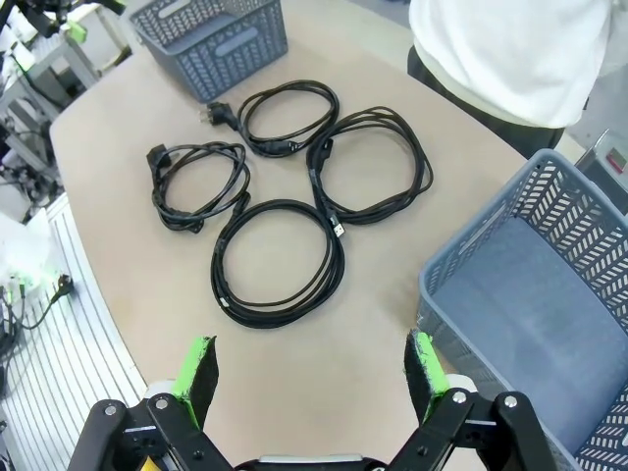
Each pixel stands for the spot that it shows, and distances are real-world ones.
distance between point (533, 390) and point (31, 282): 95.2 centimeters
point (115, 240) depth: 49.3 centimeters
Euclidean distance point (129, 245) to point (614, 268): 65.0 centimeters
